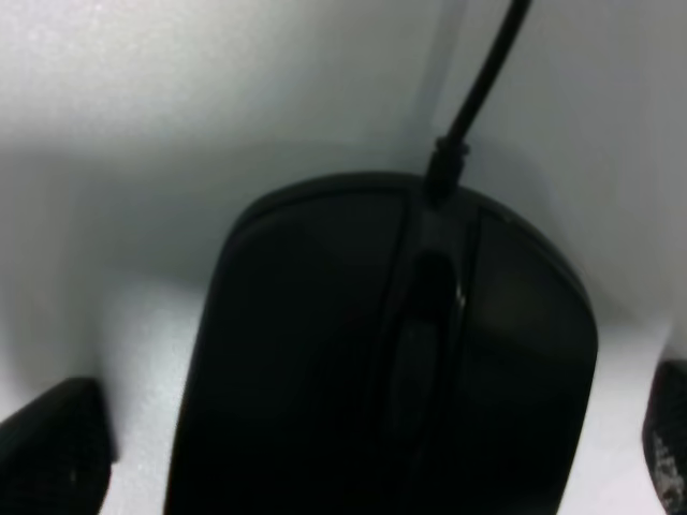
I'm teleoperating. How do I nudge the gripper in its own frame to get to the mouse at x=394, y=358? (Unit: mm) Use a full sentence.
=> My fingers reach the mouse at x=394, y=358 once I move 3 mm right, 24 mm up and 17 mm back.
